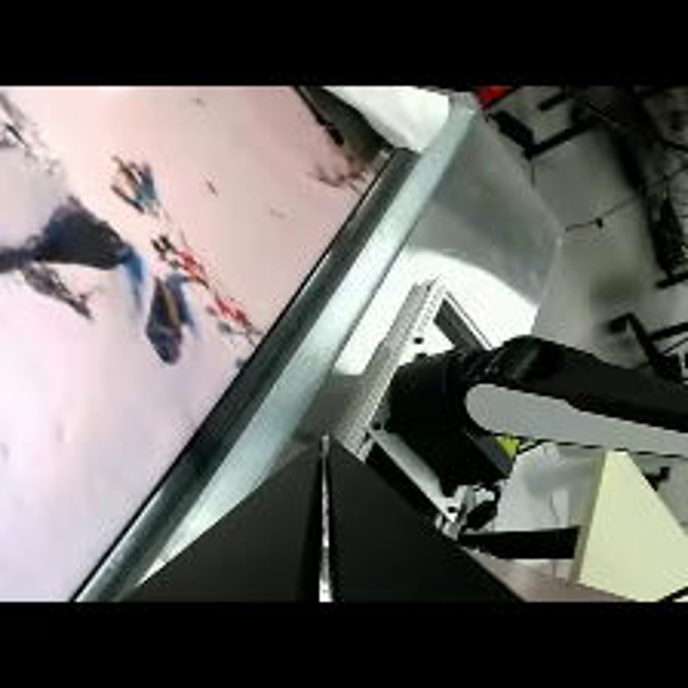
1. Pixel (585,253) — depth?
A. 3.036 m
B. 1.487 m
A. 3.036 m
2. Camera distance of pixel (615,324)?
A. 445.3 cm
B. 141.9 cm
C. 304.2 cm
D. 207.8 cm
C. 304.2 cm
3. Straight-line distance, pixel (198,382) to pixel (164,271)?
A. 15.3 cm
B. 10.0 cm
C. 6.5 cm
B. 10.0 cm
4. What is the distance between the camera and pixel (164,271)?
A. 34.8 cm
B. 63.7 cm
B. 63.7 cm
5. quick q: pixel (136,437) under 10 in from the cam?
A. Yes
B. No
B. No
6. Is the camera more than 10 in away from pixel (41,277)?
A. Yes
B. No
A. Yes
